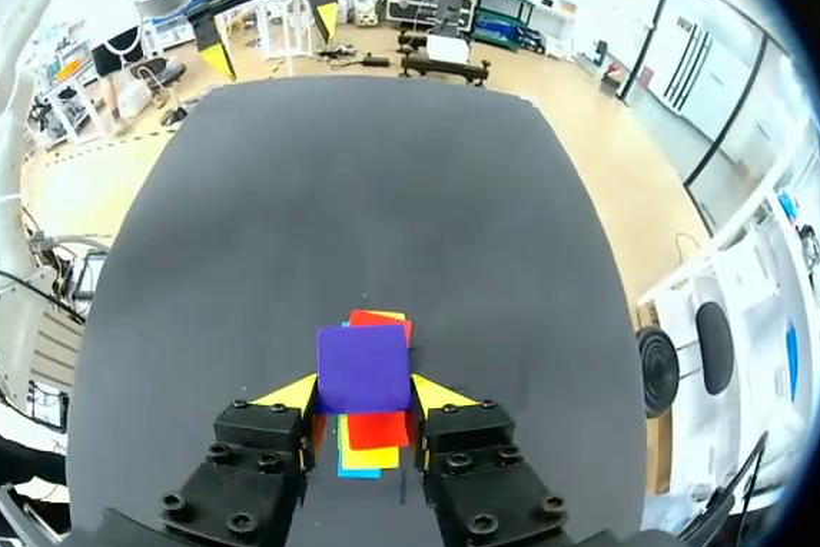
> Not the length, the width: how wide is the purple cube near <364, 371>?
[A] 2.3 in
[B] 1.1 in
[B]
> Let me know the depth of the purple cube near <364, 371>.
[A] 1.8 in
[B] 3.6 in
[B]
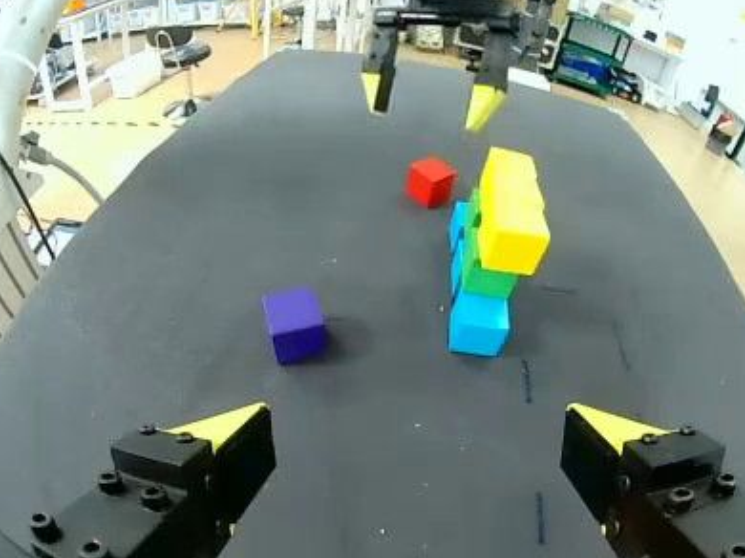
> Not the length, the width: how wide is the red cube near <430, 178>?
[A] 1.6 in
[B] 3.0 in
[A]
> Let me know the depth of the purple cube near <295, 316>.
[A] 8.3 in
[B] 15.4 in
[A]
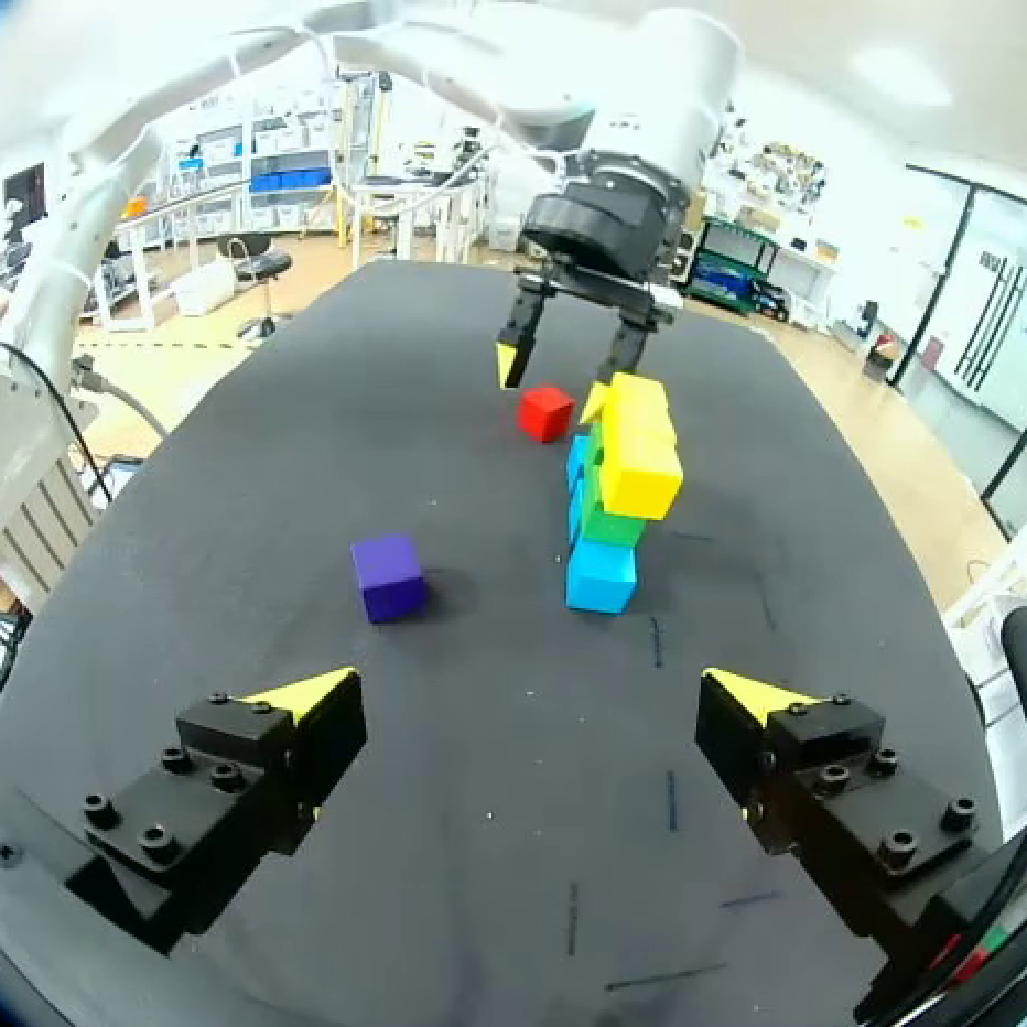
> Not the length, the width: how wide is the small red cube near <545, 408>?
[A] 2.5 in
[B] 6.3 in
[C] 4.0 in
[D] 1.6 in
[D]
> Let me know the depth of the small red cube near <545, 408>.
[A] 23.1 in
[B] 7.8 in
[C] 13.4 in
[C]
